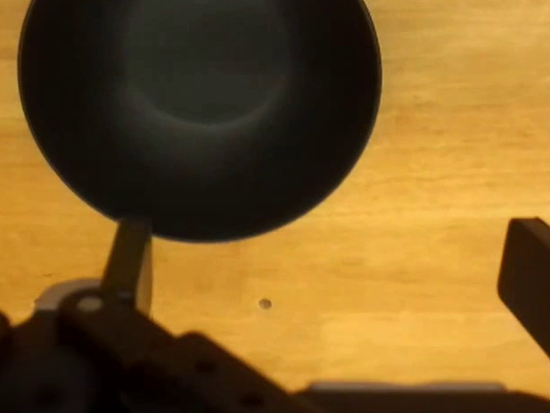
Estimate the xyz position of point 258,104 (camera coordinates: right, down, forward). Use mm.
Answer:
(-10, -58, 370)

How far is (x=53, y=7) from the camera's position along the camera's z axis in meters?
0.294

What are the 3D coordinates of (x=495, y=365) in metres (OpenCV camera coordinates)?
(0.158, 0.114, 0.503)

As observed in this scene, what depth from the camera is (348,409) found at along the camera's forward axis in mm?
93

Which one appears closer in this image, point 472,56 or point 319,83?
point 319,83

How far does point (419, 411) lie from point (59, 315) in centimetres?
5.9

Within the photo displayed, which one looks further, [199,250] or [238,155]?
[199,250]

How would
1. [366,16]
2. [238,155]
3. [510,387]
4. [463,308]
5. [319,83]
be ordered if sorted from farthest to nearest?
[510,387]
[463,308]
[238,155]
[319,83]
[366,16]

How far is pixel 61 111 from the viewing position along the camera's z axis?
0.327m

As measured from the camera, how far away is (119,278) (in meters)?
0.125

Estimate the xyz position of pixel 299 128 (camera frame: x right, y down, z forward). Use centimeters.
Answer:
(1.3, -4.3, 35.8)

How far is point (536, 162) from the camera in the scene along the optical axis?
0.414m

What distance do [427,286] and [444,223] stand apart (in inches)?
2.04

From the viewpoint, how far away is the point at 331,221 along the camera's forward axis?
0.431m

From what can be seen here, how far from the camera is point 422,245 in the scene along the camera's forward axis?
44.4 centimetres

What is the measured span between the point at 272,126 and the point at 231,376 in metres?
0.287

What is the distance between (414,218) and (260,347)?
0.490ft

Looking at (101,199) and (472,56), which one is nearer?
(101,199)

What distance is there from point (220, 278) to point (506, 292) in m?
0.302

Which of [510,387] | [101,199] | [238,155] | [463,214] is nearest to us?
[101,199]

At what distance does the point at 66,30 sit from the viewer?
1.023 ft

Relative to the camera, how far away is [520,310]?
0.161 m

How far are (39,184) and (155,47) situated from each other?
126 millimetres
